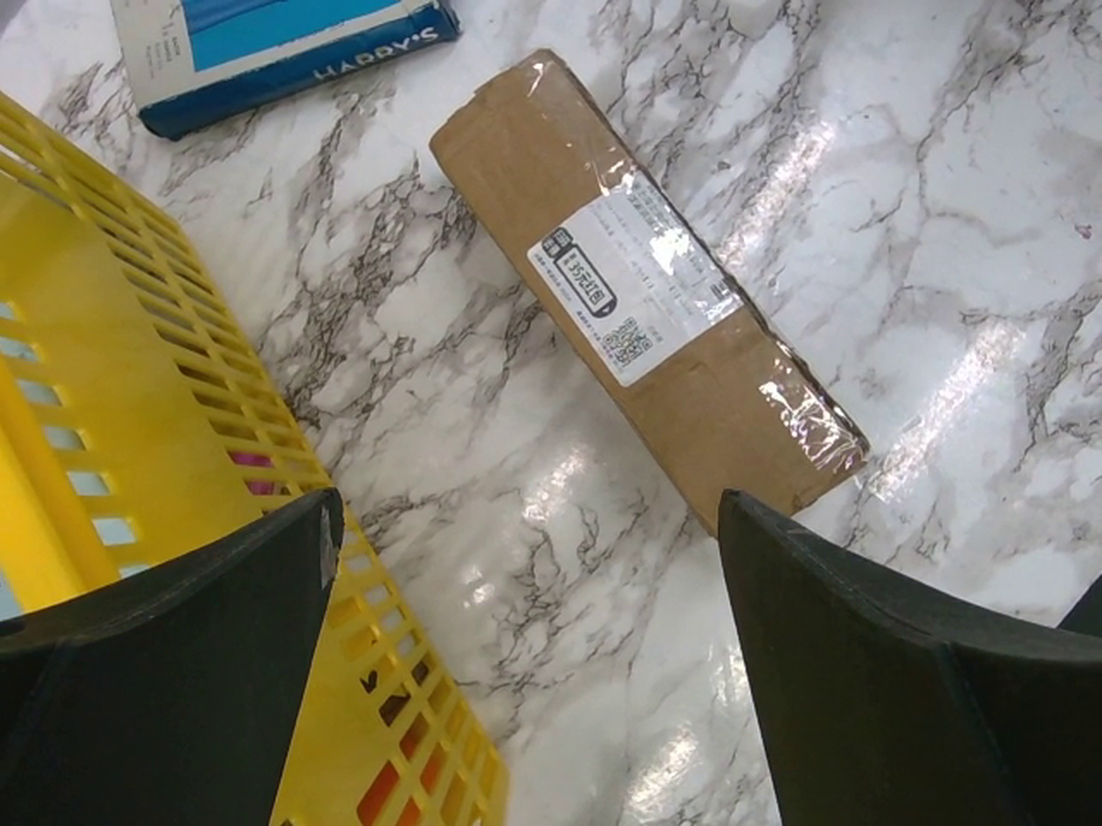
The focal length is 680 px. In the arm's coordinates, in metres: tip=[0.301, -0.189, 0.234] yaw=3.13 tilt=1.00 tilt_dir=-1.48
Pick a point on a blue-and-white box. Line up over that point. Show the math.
Blue-and-white box: pixel (209, 61)
Where the gripper would land: (604, 504)
Gap right in the image ~ -0.221 m
Gap up in the image ~ 0.252 m
Image right, in the arm's axes = (cos(yaw), sin(yaw)) = (cos(3.13), sin(3.13)) = (-1.000, 0.012)
Image up, in the arm's axes = (-sin(yaw), cos(yaw)) = (-0.012, -1.000)
Move = gap right * image right + gap up * image up = -0.221 * (-1.000, 0.012) + 0.252 * (-0.012, -1.000) = (0.218, -0.255) m
Target = tip + move = (0.301, -0.189) + (0.218, -0.255) = (0.519, -0.444) m
Length of the move = sqrt(0.218**2 + (-0.255)**2) = 0.335 m
Lined up to begin with (within 0.02 m)? 0.335 >= 0.02, so no
